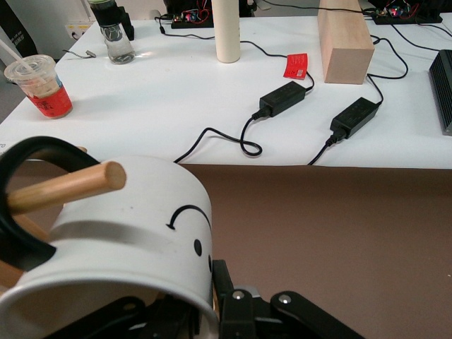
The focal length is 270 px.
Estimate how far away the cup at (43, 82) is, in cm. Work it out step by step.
Actual span ≈ 8.2 cm
Edges: (29, 98), (55, 71)
Span in pixels = sqrt((55 - 29)^2 + (98 - 71)^2) = 37 px
Depth = focal length * actual span / span in pixels = 270 * 8.2 / 37 = 59.8 cm
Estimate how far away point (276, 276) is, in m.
0.387
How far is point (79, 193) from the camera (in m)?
0.090
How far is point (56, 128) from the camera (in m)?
0.624
